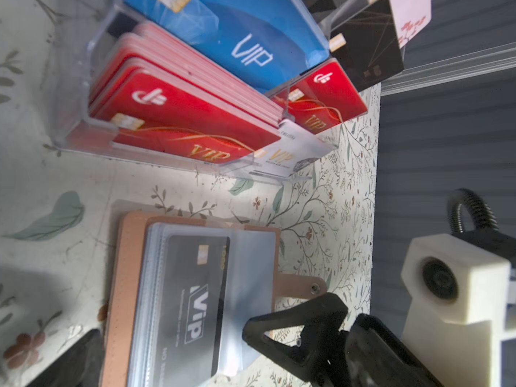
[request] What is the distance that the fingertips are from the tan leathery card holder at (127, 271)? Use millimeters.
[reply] The gap is 56 mm.
